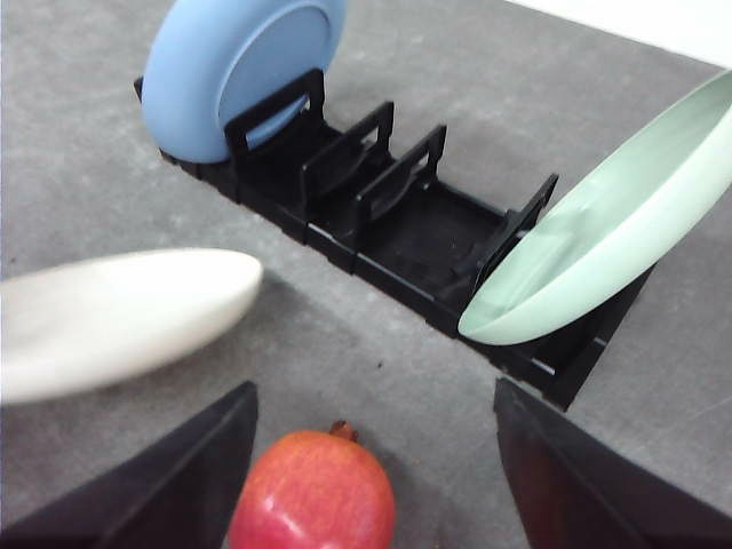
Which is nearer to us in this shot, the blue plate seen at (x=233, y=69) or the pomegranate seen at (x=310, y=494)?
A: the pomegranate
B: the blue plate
A
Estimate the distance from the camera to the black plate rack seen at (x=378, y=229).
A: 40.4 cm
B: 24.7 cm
A
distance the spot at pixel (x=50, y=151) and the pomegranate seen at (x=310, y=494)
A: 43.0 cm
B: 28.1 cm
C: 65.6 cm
A
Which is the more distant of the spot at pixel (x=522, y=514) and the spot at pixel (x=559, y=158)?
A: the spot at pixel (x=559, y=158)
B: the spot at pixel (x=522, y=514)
A
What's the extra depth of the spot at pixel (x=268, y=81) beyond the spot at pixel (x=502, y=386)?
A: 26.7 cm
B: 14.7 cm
A
